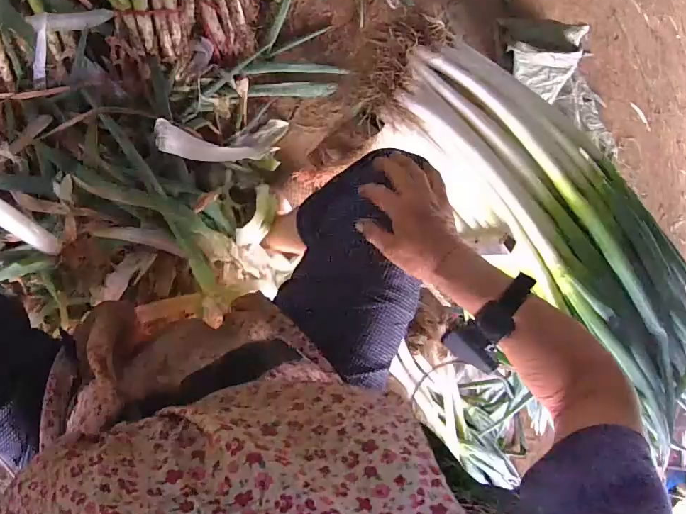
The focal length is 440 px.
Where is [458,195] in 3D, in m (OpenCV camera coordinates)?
(0.180, -0.088, 0.650)

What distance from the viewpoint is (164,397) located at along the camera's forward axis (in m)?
0.280

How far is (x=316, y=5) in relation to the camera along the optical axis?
0.943m

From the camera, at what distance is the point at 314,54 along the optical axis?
3.101 ft

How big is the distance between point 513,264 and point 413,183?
0.811 feet

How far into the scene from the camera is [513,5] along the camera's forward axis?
4.182 feet

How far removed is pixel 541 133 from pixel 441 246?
0.353 meters

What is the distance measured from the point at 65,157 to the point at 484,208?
2.273 feet

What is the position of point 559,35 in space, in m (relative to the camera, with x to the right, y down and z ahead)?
(0.711, -0.616, 1.091)

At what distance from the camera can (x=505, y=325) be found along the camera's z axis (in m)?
0.400

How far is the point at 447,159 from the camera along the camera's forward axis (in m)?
0.633

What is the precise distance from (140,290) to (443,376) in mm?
673

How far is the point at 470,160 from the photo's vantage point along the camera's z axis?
631 mm

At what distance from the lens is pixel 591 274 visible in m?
0.608

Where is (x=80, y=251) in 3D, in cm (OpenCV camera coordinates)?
(-40.8, -0.3, 59.6)

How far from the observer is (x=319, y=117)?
36.14 inches

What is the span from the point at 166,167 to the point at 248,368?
483 mm
